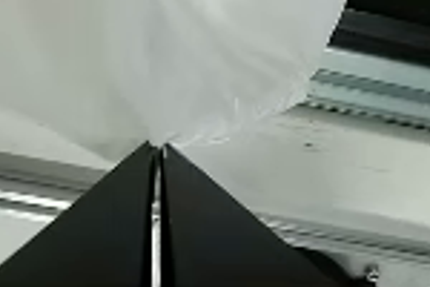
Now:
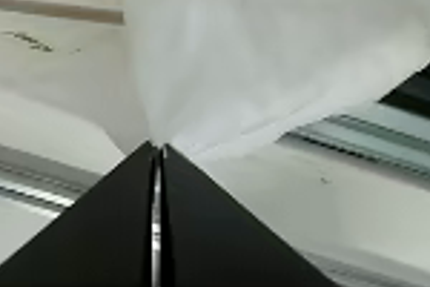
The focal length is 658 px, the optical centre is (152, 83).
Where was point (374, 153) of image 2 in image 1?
[363, 109]
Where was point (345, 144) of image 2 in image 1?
[332, 103]
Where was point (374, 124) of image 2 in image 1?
[359, 78]
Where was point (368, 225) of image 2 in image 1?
[359, 184]
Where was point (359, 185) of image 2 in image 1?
[347, 144]
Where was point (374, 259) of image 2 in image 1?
[367, 219]
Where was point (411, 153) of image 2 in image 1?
[401, 105]
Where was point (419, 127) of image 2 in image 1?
[409, 76]
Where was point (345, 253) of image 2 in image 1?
[336, 216]
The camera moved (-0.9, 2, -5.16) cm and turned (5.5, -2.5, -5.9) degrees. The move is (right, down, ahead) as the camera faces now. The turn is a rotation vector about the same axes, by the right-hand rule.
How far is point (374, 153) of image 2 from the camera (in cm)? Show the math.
Match in image 1: (363, 109)
Lens distortion: small
With the camera's turn undone = (363, 109) rotated by (-5.5, 2.5, 5.9) degrees = (390, 197)
Disparity in y = 197 - 153 = 44 px
Pixels from centre = 197 - 83 = 114 px
Depth = (focal length * move down - pixels from centre * move ahead) / disparity = (658 * 2 - 114 * (-5.16)) / 44 = (1316 - (-588.24)) / 44 = 1904.24 / 44 = 43.3 cm
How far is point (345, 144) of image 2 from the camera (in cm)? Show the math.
Match in image 1: (332, 103)
Lens distortion: small
With the camera's turn undone = (332, 103) rotated by (-5.5, 2.5, 5.9) degrees = (359, 188)
Disparity in y = 188 - 144 = 44 px
Pixels from centre = 188 - 83 = 105 px
Depth = (focal length * move down - pixels from centre * move ahead) / disparity = (658 * 2 - 105 * (-5.16)) / 44 = (1316 - (-541.8)) / 44 = 1857.8 / 44 = 42.2 cm
